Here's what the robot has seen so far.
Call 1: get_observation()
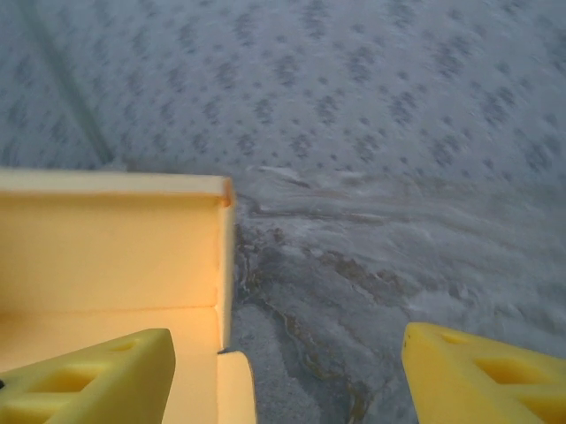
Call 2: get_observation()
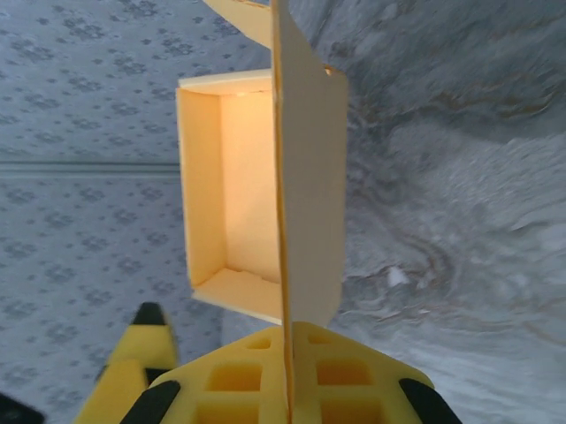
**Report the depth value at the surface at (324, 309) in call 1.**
35.9 cm.

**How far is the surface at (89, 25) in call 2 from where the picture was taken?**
47.4 cm.

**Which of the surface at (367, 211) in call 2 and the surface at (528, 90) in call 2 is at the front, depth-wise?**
The surface at (528, 90) in call 2.

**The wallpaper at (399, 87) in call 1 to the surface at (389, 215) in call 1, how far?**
17.8 cm.

